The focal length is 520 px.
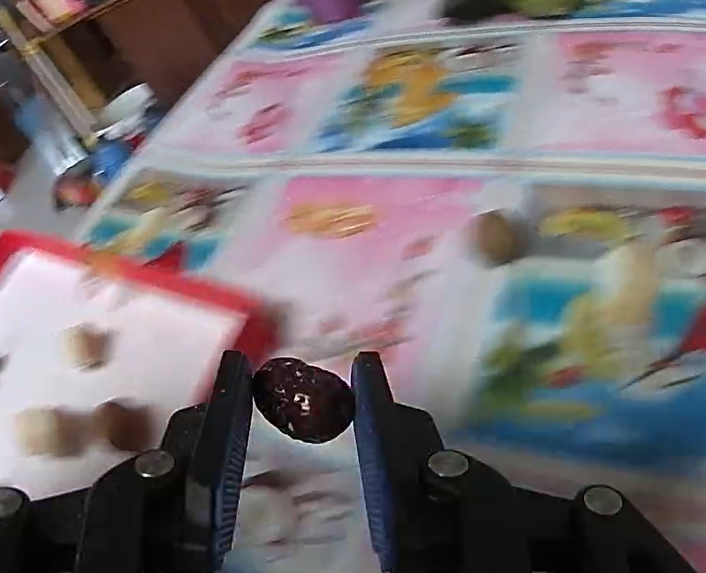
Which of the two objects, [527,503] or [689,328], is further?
[689,328]

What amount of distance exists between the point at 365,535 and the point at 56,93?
85.50 inches

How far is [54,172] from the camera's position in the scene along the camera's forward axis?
99.08 inches

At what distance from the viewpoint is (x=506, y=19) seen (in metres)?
0.335

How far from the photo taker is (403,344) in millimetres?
211

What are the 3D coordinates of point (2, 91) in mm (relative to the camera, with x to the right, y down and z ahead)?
(-2681, -1452, 3071)

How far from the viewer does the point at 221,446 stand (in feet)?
0.280

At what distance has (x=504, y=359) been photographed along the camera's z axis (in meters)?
0.190

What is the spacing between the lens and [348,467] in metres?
0.185

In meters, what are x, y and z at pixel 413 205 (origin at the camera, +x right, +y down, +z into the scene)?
(0.030, -0.040, 0.256)

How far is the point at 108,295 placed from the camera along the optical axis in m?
0.286

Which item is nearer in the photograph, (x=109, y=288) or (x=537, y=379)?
(x=537, y=379)

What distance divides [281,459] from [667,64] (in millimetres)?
297

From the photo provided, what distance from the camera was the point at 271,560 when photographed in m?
0.170

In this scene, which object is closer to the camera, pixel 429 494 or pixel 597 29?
pixel 429 494

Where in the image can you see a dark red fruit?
[305, 401]

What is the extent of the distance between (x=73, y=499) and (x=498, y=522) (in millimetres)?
68

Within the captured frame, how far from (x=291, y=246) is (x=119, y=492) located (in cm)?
20.8
